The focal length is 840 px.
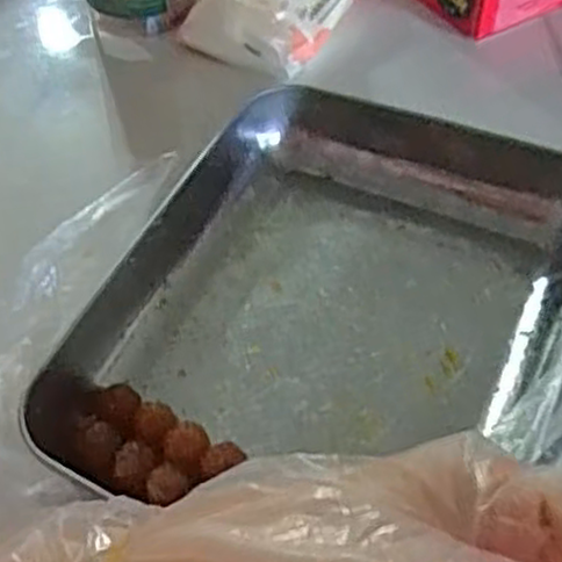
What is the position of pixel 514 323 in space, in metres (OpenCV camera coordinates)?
(0.109, 0.018, 0.423)

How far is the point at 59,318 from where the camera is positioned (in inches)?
15.42

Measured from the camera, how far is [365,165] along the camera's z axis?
1.574 feet

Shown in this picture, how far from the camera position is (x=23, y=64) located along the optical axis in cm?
58.0

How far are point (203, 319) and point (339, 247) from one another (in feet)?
0.28

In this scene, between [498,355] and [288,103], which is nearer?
[498,355]

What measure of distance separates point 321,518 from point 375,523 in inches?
0.49

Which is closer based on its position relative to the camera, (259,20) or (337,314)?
(337,314)

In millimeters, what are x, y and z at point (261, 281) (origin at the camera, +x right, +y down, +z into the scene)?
(-10, 0, 444)

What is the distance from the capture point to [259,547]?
0.647ft

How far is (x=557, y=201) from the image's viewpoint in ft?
1.44

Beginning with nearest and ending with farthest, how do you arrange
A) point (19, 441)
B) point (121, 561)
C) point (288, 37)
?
point (121, 561), point (19, 441), point (288, 37)

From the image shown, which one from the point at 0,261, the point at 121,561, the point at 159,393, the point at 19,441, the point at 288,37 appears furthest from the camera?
the point at 0,261

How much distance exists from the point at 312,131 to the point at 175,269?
115mm

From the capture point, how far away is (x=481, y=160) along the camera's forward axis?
0.46 meters

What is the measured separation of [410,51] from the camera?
57.4 centimetres

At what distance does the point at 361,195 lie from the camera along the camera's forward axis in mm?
480

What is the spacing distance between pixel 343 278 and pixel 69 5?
33.2 centimetres

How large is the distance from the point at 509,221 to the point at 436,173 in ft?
0.14

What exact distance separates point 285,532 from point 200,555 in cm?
2.1

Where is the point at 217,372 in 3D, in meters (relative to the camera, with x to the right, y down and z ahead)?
(-0.031, 0.043, 0.414)

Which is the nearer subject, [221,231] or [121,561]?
[121,561]

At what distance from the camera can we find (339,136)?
478 millimetres
